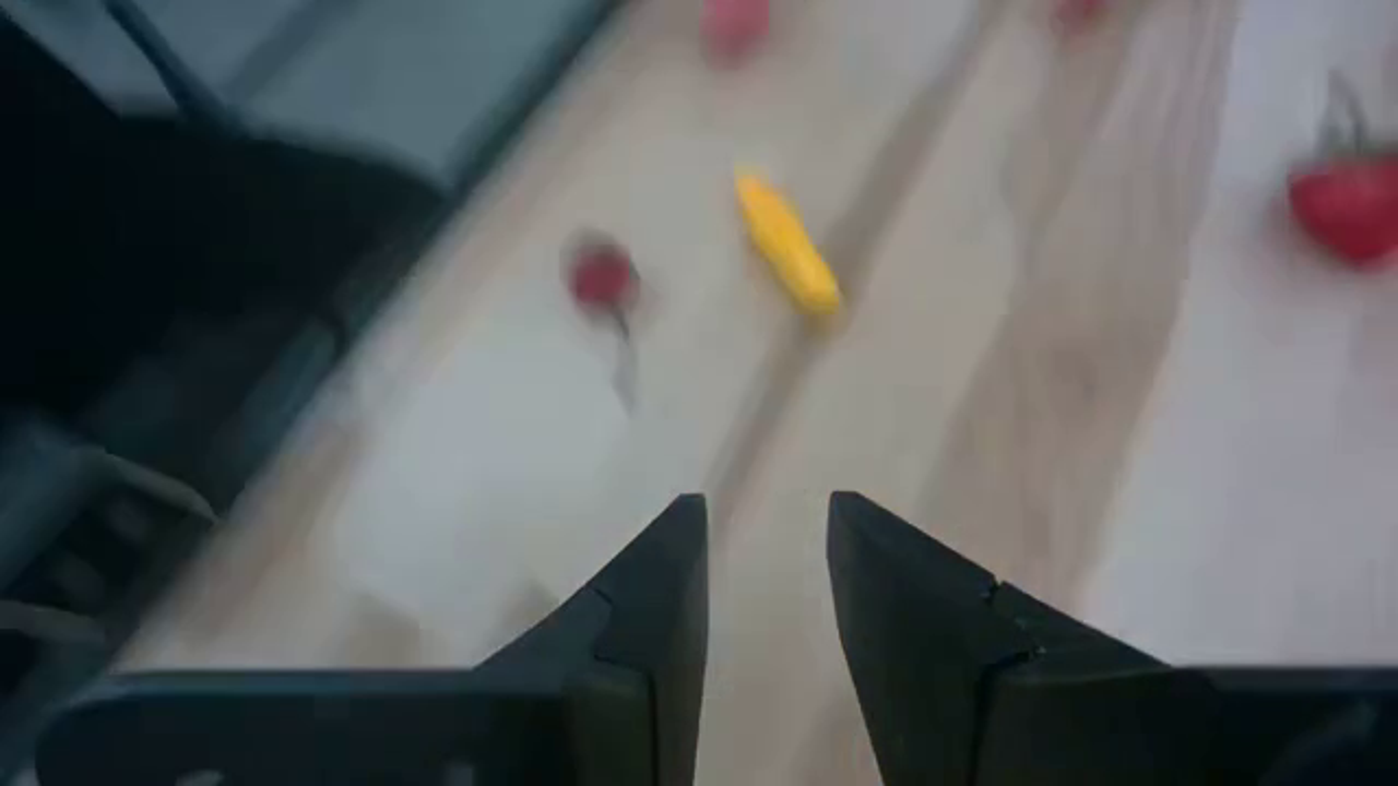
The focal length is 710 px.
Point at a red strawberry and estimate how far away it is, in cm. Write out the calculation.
Location: (1342, 193)
Edge pixels: (1343, 160), (1343, 258)
Size in pixels = 258 - 160 = 98 px
Actual size ~ 2.8 cm
Distance from the camera = focal length * actual size / size in pixels = 710 * 2.8 / 98 = 20.3 cm
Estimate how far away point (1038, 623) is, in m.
0.07
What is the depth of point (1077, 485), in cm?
19.4
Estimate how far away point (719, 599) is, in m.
0.19
